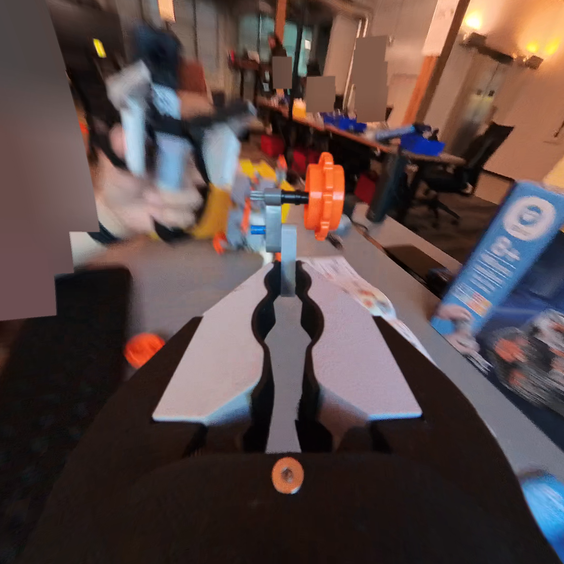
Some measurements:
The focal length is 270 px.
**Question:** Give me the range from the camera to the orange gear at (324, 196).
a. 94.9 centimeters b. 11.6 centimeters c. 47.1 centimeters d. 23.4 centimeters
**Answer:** b.

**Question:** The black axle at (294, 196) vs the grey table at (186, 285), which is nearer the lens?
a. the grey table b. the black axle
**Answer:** b.

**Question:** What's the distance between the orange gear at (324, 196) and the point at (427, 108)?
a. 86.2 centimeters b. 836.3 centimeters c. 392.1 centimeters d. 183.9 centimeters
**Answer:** c.

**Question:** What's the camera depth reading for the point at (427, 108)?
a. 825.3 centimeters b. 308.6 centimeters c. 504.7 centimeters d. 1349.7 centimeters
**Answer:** b.

